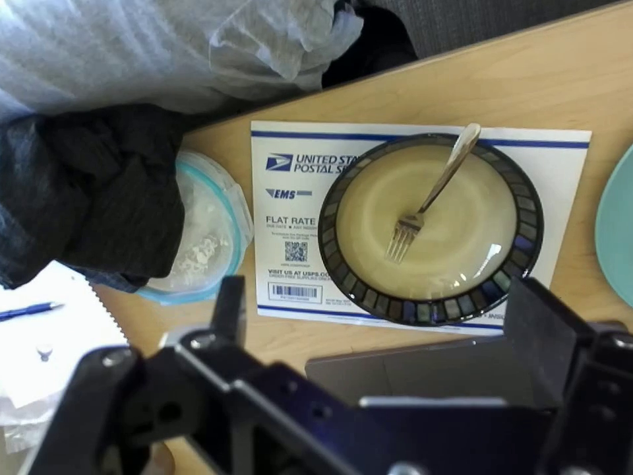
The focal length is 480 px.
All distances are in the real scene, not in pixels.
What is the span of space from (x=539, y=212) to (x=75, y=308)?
516mm

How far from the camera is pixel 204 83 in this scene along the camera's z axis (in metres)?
0.418

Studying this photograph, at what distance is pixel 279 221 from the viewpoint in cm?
53.2

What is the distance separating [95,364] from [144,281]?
0.380 m

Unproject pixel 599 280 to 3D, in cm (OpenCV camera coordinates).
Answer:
(29.3, 4.5, 52.3)

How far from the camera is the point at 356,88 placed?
18.08 inches

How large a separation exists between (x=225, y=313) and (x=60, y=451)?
5.7 cm

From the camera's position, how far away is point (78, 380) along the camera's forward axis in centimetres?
9.7

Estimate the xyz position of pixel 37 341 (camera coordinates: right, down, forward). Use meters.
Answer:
(-0.357, 0.133, 0.598)

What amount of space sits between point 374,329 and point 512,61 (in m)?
0.319

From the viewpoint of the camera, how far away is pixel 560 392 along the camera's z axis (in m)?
0.134

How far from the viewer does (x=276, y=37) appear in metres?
0.376

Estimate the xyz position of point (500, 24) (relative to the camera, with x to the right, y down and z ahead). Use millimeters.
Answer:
(434, -507, 1186)

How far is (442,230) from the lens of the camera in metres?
0.514

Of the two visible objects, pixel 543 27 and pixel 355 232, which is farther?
pixel 355 232

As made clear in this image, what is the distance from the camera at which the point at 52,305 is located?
0.568 m

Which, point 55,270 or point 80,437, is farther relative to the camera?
point 55,270

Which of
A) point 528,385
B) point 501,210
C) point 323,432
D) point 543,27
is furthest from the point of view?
point 528,385

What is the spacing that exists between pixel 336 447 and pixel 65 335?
60.9 cm

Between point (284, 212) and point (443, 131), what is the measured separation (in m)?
0.181

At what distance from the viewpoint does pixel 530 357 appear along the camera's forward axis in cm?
14.9

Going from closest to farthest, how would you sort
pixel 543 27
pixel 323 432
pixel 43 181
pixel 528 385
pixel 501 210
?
1. pixel 323 432
2. pixel 43 181
3. pixel 543 27
4. pixel 501 210
5. pixel 528 385

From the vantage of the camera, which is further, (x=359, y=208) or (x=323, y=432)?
(x=359, y=208)
